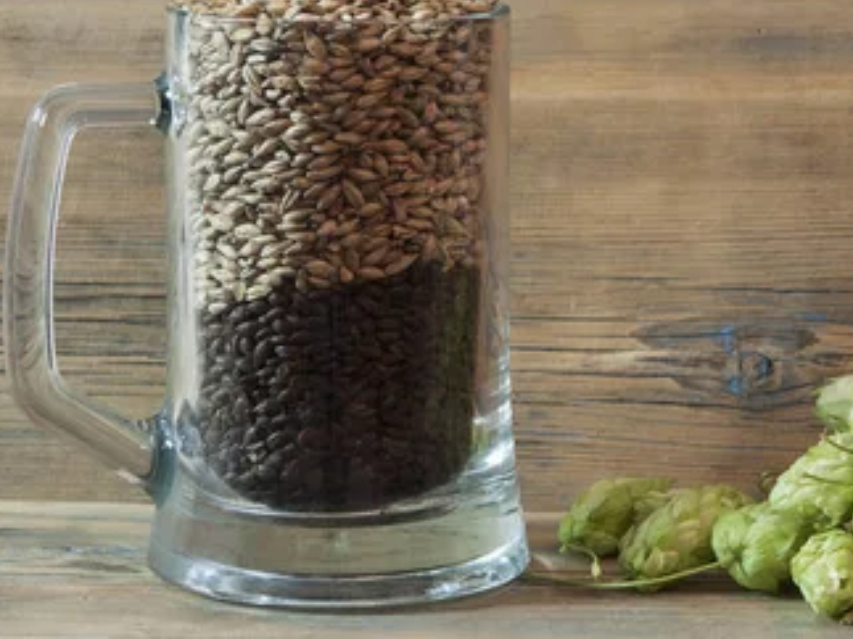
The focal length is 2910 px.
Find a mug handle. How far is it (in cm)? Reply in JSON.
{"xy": [38, 270], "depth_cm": 76.7}
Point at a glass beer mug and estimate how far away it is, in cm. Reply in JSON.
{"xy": [307, 304], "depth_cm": 73.4}
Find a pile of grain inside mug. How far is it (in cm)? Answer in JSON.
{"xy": [334, 231], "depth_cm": 73.1}
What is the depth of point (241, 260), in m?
0.74
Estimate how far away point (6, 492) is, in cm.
88.0
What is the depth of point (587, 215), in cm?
86.8
